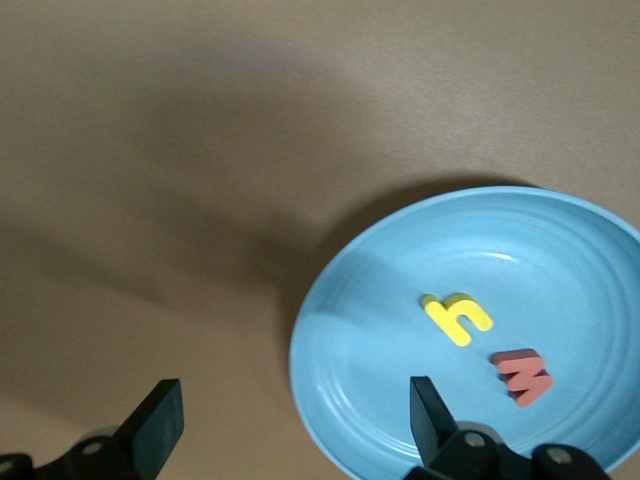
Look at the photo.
- Is the surface at (x=56, y=320) in excess of 12 centimeters from the lens?
- Yes.
- Depth to the blue plate at (x=561, y=240), please. In cm, please. Round it. Tell me briefly.
- About 19 centimeters.
- how far away is the surface at (x=230, y=66) from the camera in this shot
In cm, please. Round it. Tell me briefly.
- 18 centimeters or so.
